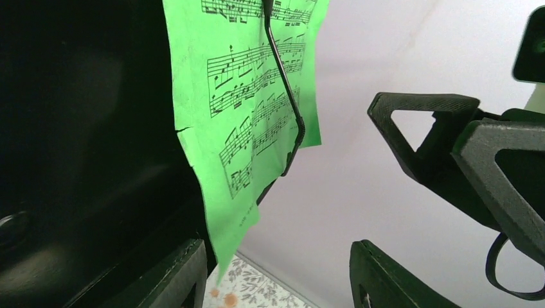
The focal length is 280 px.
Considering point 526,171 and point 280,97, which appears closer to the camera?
point 526,171

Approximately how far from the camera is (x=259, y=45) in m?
0.161

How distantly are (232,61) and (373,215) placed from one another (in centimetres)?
54.2

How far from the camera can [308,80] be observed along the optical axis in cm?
26.7

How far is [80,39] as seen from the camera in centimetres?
9.4

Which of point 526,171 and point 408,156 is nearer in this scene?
point 526,171

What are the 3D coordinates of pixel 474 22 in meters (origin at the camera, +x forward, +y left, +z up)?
(0.422, -0.308, 0.201)

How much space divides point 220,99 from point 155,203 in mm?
75

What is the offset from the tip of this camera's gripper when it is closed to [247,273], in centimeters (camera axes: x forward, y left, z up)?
(56.7, 6.5, -25.2)

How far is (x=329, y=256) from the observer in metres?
0.660

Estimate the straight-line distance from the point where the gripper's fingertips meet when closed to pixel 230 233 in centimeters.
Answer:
4.3

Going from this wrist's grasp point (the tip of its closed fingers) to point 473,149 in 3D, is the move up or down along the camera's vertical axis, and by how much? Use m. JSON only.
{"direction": "up", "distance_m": 0.036}

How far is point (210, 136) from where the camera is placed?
0.115 meters

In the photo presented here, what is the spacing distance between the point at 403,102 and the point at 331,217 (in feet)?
1.625

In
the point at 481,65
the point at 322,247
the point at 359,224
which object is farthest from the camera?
the point at 322,247

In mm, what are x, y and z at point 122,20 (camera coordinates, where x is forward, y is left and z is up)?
(106, 58, 51)

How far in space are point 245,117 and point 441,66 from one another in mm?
442

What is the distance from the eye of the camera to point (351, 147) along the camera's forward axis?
55.8 centimetres

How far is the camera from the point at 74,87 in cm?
9.7

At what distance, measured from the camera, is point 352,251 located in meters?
0.090

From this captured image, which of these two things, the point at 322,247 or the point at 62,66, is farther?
the point at 322,247

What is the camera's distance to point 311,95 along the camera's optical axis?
270 millimetres

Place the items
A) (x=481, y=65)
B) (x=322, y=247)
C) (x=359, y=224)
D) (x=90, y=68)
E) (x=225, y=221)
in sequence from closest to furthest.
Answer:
(x=90, y=68) < (x=225, y=221) < (x=481, y=65) < (x=359, y=224) < (x=322, y=247)

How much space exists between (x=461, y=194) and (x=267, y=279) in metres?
0.584

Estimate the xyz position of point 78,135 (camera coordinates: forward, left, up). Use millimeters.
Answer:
(103, 73, 7)

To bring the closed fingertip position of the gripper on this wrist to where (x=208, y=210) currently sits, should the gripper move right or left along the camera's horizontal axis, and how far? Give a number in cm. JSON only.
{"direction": "left", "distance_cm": 2.8}

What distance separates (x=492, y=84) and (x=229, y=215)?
0.502m
